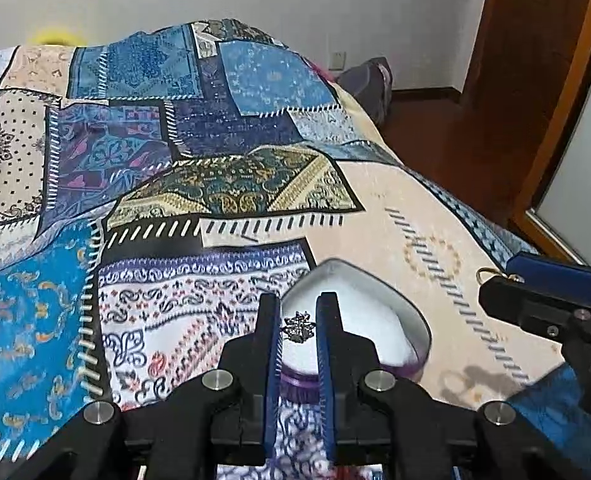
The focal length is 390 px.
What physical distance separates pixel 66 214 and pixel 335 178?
31.6 cm

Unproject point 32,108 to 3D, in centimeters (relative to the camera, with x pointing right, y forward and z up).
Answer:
(-42.3, 49.0, 20.0)

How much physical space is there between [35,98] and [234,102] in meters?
0.359

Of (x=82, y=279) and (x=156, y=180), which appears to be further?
(x=156, y=180)

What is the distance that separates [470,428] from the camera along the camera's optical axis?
0.069m

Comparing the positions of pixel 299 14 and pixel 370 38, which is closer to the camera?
pixel 299 14

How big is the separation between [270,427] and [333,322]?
3.9 centimetres

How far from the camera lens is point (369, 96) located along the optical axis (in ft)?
4.897

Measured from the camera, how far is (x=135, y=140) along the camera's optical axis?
0.502 metres

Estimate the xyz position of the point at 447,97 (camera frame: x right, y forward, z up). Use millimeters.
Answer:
(927, 2115, 854)

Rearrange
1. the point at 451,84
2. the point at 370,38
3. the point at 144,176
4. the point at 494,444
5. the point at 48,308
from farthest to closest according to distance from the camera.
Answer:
1. the point at 451,84
2. the point at 370,38
3. the point at 144,176
4. the point at 48,308
5. the point at 494,444

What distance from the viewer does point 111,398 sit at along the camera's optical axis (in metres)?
0.210

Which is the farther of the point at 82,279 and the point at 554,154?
the point at 554,154

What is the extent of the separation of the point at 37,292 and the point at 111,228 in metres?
0.083

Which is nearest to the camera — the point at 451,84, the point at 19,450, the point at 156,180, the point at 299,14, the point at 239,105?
the point at 19,450

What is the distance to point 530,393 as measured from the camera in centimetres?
21.9

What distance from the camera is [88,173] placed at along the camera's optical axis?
0.452 metres

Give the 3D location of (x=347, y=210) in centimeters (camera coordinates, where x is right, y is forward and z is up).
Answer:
(5.0, 36.9, 2.8)

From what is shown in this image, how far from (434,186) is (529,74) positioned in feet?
5.456

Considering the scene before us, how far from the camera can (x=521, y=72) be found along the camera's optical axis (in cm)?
158.3

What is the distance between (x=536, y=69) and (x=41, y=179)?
1.989 metres

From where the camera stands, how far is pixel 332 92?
2.334 feet

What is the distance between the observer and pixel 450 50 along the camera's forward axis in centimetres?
191.3
